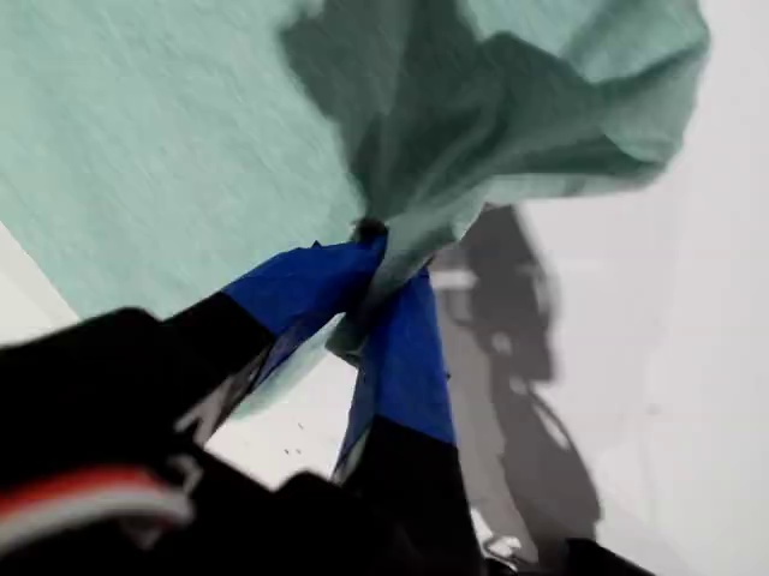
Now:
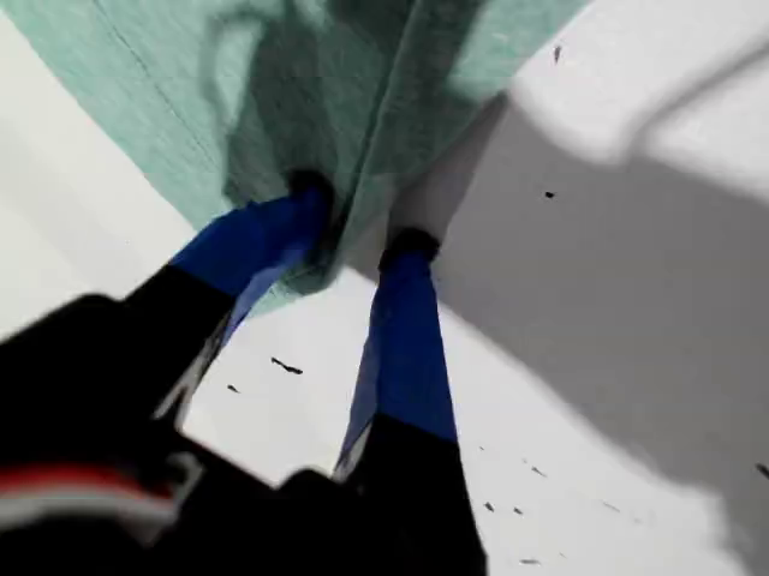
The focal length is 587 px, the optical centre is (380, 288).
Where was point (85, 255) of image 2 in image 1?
[55, 299]
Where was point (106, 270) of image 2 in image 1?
[67, 308]
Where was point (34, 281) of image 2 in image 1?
[18, 319]
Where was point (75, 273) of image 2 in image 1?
[47, 311]
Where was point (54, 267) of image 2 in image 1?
[34, 308]
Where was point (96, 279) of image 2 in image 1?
[60, 314]
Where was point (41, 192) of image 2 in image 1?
[32, 265]
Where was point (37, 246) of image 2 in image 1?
[25, 297]
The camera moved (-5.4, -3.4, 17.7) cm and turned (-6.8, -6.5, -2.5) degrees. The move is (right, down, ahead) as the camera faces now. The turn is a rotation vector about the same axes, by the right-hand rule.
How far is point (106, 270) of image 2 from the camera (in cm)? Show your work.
In image 1: (67, 308)
Lens distortion: small
Corrected for the turn = (67, 308) rotated by (6.8, 6.5, 2.5) degrees = (148, 227)
Disparity in y = 227 − 270 = -43 px
Pixels from centre = 227 − 288 = -61 px
Depth = (focal length × move down − pixels from centre × move ahead) ÷ disparity = (587 × (-3.4) − (-61) × 17.7) ÷ (-43) = (-1995.8 − (-1079.7)) ÷ (-43) = -916.1 ÷ (-43) = 21.3 cm
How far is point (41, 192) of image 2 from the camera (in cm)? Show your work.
In image 1: (32, 265)
Lens distortion: small
Corrected for the turn = (32, 265) rotated by (6.8, 6.5, 2.5) degrees = (116, 185)
Disparity in x = 116 − 41 = 75 px
Pixels from centre = 116 − 380 = -264 px
Depth = (focal length × move right − pixels from centre × move ahead) ÷ disparity = (587 × (-5.4) − (-264) × 17.7) ÷ 75 = (-3169.8 − (-4672.8)) ÷ 75 = 1503 ÷ 75 = 20.0 cm
